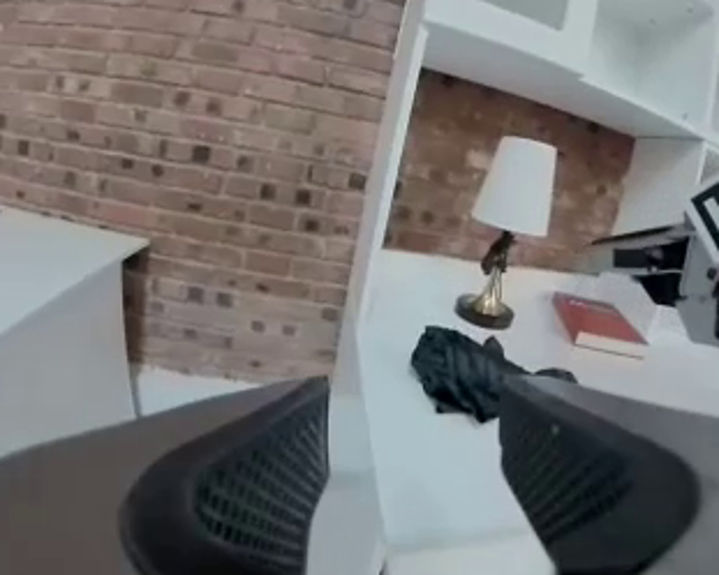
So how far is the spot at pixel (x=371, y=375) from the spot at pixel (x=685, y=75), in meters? Roughly 0.973 m in a straight line.
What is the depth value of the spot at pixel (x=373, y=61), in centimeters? Maybe 69.3 cm.
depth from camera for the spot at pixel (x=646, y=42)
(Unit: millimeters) Roughly 596 mm from the viewpoint.
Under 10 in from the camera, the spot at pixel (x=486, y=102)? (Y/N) N
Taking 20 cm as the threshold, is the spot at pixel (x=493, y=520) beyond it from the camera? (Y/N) Y
